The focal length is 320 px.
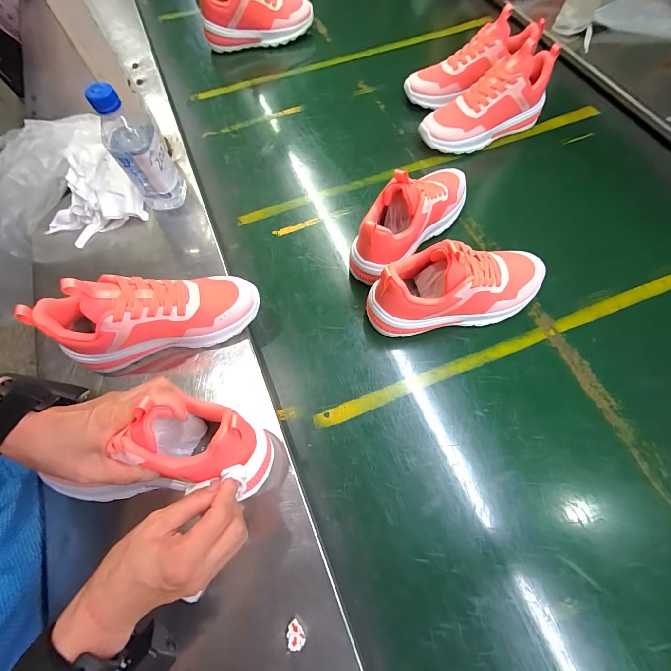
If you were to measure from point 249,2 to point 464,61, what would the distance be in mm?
447

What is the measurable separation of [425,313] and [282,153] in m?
0.415

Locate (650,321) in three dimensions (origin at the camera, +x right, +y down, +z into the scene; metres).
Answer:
(0.428, -0.019, 0.435)

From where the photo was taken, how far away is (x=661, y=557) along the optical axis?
1.091 ft

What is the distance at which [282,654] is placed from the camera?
0.958 feet

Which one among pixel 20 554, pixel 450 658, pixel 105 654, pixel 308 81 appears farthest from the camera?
pixel 308 81

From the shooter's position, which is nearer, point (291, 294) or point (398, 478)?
point (398, 478)

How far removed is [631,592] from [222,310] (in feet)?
1.711

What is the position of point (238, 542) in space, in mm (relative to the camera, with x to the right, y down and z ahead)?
(-77, 165, 255)

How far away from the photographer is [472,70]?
0.562 metres

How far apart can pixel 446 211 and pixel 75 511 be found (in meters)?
0.603

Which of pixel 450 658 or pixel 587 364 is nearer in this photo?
pixel 450 658

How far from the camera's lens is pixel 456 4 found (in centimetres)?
77.1

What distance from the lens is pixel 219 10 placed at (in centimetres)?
65.0

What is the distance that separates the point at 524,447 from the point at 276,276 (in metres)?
0.398

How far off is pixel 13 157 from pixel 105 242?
0.457ft

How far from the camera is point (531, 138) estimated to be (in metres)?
0.589

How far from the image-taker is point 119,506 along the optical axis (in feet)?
1.205

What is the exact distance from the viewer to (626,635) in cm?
31.0

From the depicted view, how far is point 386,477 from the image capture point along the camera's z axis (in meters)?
0.372

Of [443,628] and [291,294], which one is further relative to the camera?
[291,294]

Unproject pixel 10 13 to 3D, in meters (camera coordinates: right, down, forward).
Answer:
(-0.884, -0.874, 0.870)

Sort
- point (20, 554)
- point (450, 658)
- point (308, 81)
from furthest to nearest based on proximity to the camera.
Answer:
point (308, 81) > point (20, 554) > point (450, 658)
